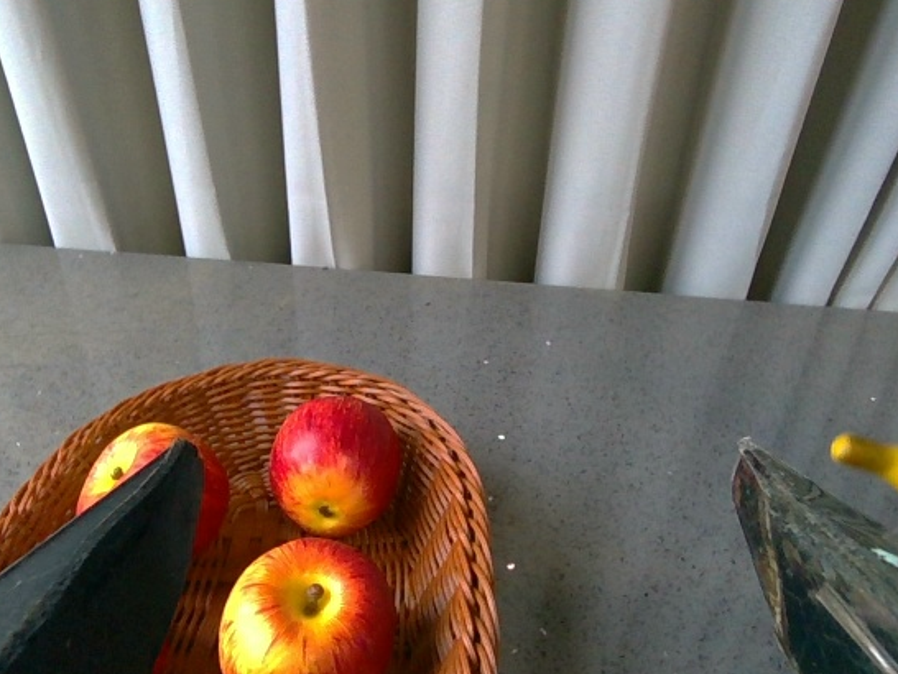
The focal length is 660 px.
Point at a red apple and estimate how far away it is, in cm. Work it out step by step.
Location: (310, 612)
Opposite edges: (221, 624), (395, 624)
Apparent span = 395 - 221 = 174 px
True span ≈ 6.9 cm
Distance = focal length × true span / apparent span = 660 × 6.9 / 174 = 26.2 cm
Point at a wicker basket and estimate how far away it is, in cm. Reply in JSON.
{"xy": [430, 543], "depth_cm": 33.7}
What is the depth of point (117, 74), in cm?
63.9
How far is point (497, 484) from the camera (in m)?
0.432
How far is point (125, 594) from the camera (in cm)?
7.7
